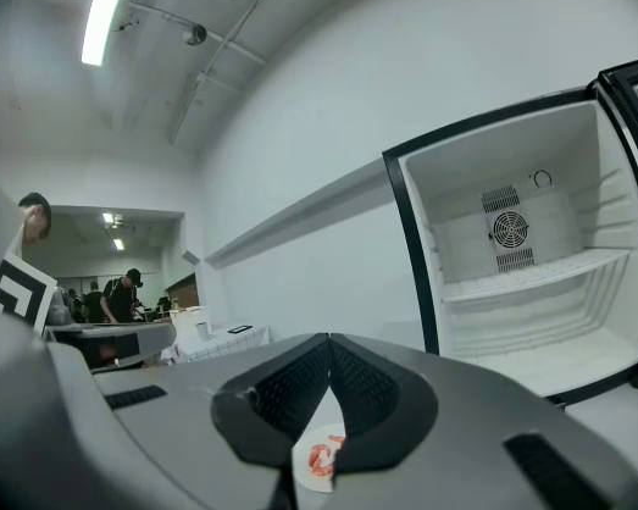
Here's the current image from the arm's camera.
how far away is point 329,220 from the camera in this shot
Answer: 102.4 cm.
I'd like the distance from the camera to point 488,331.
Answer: 31.9 cm.
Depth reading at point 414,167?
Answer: 26.0 cm.
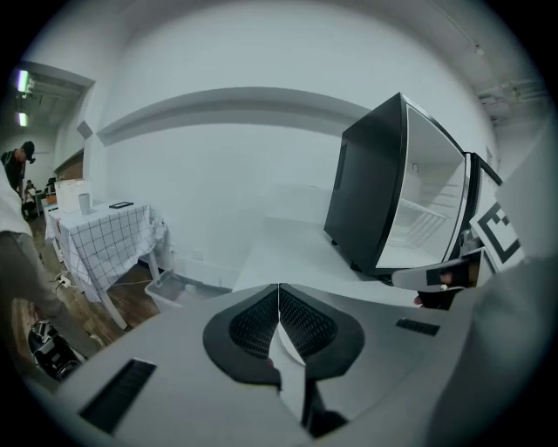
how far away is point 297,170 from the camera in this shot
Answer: 75.3 cm.
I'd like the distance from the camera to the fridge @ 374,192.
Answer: 27.9 cm.
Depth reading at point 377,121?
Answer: 25.0 cm.
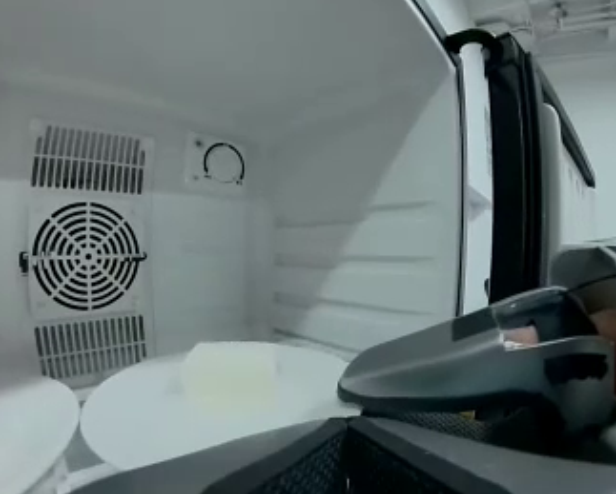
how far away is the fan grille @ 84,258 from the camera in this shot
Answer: 19.2 cm.
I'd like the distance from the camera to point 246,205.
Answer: 30.3 cm.
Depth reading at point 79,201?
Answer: 19.5 cm.
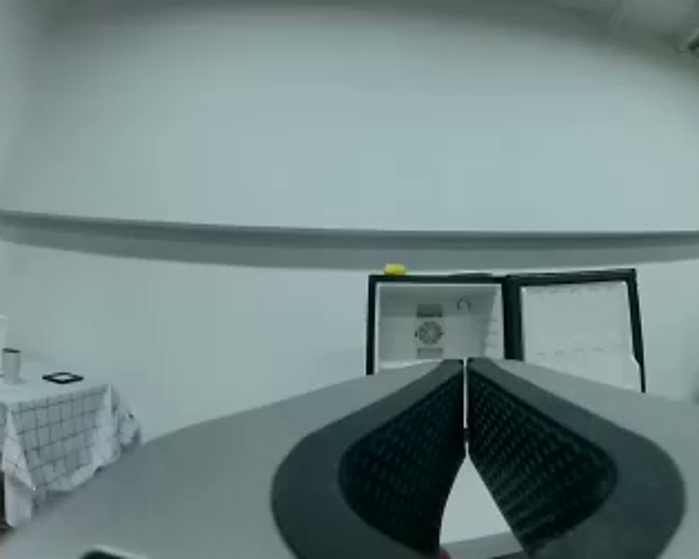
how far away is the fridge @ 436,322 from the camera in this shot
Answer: 113.1 cm.
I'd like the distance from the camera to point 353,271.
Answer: 153.2 cm.
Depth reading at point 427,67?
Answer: 144.1 cm.
